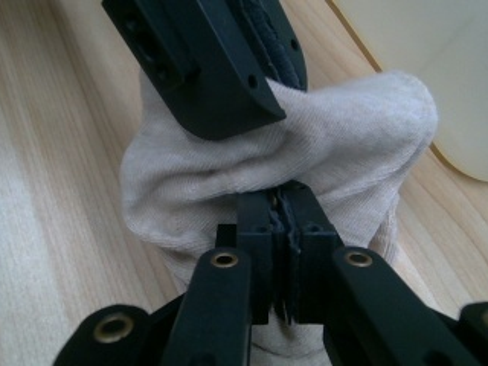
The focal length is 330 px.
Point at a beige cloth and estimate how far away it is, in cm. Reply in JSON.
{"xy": [346, 144], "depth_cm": 7.8}
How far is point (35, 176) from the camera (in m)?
0.11
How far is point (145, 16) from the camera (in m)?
0.06
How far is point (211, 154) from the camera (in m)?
0.07
